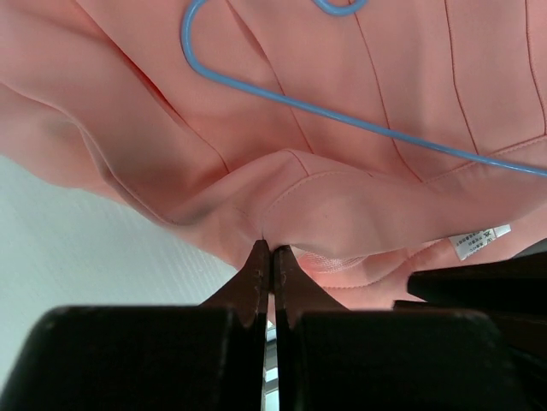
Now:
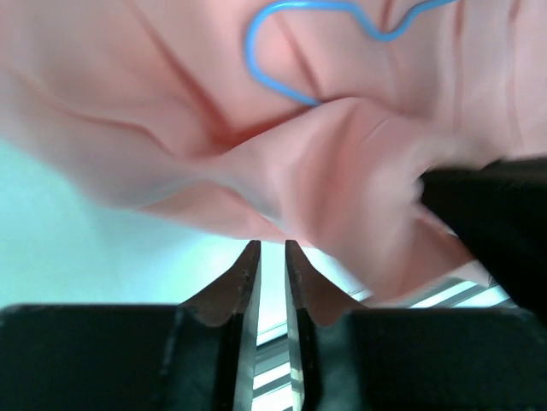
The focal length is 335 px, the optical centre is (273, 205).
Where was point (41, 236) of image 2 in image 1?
[37, 244]
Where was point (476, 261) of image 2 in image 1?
moved
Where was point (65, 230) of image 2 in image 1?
[57, 237]
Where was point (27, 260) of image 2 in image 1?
[28, 265]
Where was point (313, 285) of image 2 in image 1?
on the gripper
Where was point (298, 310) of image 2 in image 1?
on the gripper
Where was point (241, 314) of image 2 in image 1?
on the gripper
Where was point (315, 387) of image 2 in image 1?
on the gripper
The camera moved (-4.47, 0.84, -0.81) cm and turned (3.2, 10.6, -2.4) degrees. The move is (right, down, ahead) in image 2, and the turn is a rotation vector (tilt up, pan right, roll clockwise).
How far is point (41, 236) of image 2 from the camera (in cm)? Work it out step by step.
Match in image 1: (37, 244)
Lens distortion: small
Without the rotation = (37, 244) rotated by (-3.2, -10.6, 2.4) degrees = (-76, 258)
Disparity in x = -76 - 41 = -117 px
Pixels from centre = -76 - 273 = -349 px
Depth = (focal length * move right - pixels from centre * move ahead) / disparity = (335 * (-4.47) - (-349) * (-0.81)) / (-117) = (-1497.45 - 282.69) / (-117) = -1780.14 / (-117) = 15.2 cm
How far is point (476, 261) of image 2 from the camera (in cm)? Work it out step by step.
Match in image 1: it moved, so can't triangulate
Depth: about 13.6 cm
